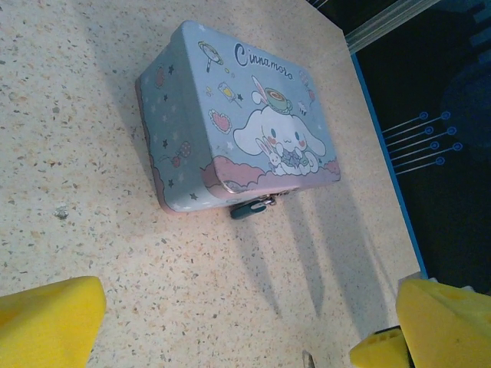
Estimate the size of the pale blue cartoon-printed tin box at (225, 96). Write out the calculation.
Real size ≈ 15.7 cm
Edges: (206, 26), (256, 211)
Apparent size = √((256 - 206)² + (211 - 26)²) = 192 px
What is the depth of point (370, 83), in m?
0.771
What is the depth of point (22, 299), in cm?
7.4
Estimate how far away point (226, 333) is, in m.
0.243
